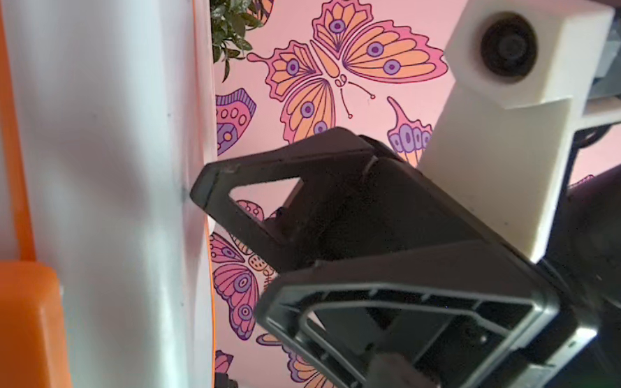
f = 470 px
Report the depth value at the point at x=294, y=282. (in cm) Approx. 14.4 centimeters
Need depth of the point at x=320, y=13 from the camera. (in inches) Approx. 26.1 inches
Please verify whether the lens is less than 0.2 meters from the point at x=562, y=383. No
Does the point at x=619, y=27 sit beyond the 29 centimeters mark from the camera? No
